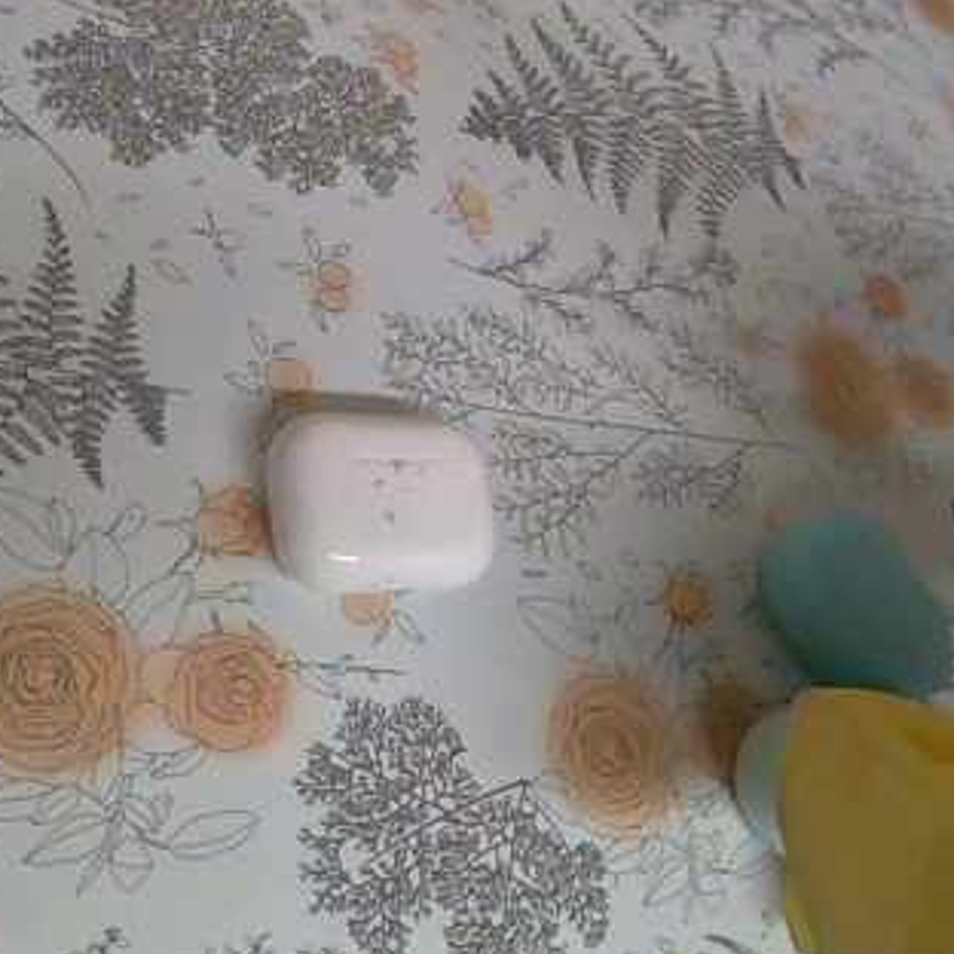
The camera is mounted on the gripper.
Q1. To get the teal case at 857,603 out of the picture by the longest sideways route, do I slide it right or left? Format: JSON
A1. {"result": "left"}

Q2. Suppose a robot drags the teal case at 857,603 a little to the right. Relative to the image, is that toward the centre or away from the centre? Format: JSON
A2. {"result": "away from the centre"}

